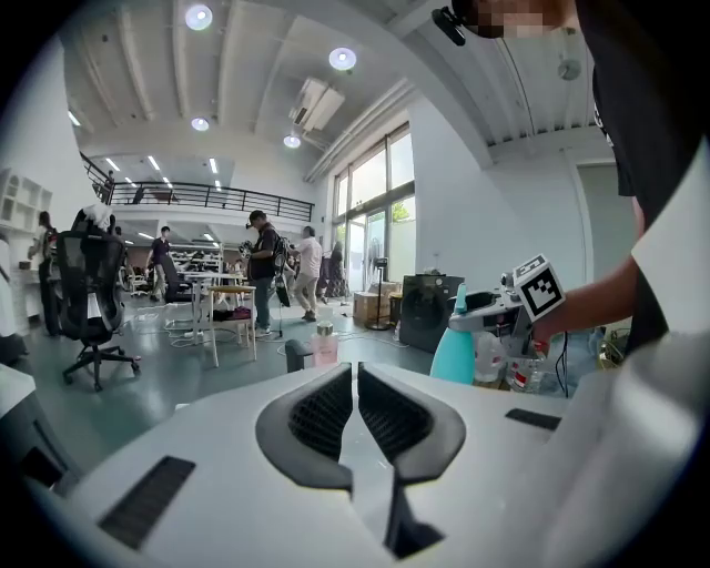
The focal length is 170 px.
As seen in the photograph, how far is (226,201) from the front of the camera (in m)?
5.021

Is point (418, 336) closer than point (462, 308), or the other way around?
point (462, 308)

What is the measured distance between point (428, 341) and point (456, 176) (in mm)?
2605

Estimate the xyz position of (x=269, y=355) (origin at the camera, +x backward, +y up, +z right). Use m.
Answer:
(-1.550, -0.774, -0.901)

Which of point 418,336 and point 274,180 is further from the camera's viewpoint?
point 274,180

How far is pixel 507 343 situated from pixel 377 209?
14.444ft

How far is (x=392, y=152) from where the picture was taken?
12.552ft

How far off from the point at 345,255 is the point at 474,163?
13.670ft

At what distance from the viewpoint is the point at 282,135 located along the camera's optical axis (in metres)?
5.207

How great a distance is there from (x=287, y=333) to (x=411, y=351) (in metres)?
1.679

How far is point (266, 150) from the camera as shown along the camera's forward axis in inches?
214.25

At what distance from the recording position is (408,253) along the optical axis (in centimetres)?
352.2

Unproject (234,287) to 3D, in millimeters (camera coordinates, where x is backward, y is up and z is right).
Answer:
(-1212, -56, -999)

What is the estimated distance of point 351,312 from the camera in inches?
150.42

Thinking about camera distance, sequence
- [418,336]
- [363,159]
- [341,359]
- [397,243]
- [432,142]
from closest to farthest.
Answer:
[341,359]
[418,336]
[432,142]
[397,243]
[363,159]

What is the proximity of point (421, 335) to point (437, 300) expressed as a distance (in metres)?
0.510

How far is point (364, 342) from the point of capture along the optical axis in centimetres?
221.2

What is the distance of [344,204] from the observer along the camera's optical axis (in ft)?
18.433

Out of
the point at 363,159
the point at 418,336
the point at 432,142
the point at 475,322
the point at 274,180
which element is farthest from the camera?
the point at 274,180

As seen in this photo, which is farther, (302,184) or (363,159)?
(302,184)

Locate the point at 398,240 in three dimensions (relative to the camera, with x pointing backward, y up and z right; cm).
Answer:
(-374.0, 94.4, 98.5)

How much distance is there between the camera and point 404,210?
11.750ft

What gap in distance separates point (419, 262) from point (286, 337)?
8.178ft
